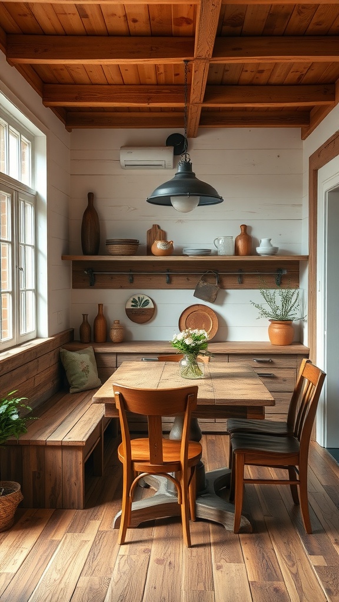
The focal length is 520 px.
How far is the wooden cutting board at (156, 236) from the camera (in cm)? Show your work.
Endpoints: (165, 232), (146, 252)
Real size ≈ 26.5 cm
Size in the image = √((165 - 146)² + (252 - 232)²) = 28 px
Distance from the camera = focal length × real size / size in the image = 520 × 26.5 / 28 = 492.1 cm
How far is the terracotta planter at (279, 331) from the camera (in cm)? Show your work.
Endpoints: (268, 333), (294, 333)
Real size ≈ 23.6 cm
Size in the image = 294 - 268 = 26 px
Distance from the camera = focal length × real size / size in the image = 520 × 23.6 / 26 = 472.0 cm
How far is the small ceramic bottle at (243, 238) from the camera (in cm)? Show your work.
Endpoints: (243, 224), (243, 256)
Real size ≈ 29.4 cm
Size in the image = 256 - 224 = 32 px
Distance from the camera = focal length × real size / size in the image = 520 × 29.4 / 32 = 477.8 cm
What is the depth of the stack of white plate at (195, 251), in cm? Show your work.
Endpoints: (182, 251), (212, 252)
Real size ≈ 26.8 cm
Size in the image = √((212 - 182)² + (252 - 251)²) = 30 px
Distance from the camera = focal length × real size / size in the image = 520 × 26.8 / 30 = 464.5 cm
